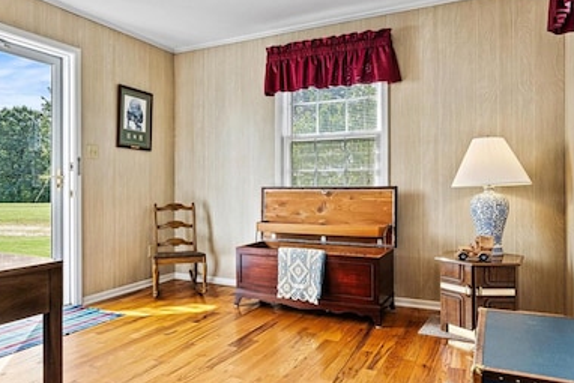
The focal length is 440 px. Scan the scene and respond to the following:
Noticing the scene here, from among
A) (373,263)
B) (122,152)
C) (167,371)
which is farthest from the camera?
(122,152)

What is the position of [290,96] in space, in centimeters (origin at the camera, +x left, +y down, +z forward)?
(-3, -89, 414)

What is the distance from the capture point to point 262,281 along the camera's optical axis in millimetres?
3586

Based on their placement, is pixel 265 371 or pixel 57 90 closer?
pixel 265 371

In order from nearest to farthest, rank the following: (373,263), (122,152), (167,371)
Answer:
1. (167,371)
2. (373,263)
3. (122,152)

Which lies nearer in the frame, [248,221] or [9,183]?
[9,183]

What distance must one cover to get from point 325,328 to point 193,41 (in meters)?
3.04

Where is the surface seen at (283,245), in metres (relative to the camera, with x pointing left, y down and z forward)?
(0.04, 0.48, 3.97)

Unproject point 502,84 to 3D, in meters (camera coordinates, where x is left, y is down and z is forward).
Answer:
(-1.60, -0.80, 3.37)

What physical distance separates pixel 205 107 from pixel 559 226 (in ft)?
10.7

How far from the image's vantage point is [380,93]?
12.4 feet

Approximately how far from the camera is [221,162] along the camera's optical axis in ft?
14.6

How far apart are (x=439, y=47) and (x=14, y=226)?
3611mm

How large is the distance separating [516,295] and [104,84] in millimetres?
3581

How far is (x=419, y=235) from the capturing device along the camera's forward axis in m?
3.64

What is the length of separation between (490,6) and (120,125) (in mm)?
3226

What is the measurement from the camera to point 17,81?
333cm

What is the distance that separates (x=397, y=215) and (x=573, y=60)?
62.4 inches

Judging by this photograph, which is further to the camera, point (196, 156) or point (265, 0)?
point (196, 156)

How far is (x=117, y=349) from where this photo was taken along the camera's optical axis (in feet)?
8.71

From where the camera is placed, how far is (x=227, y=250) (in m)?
4.46

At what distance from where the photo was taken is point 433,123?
11.8 ft

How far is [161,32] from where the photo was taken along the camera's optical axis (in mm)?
4142
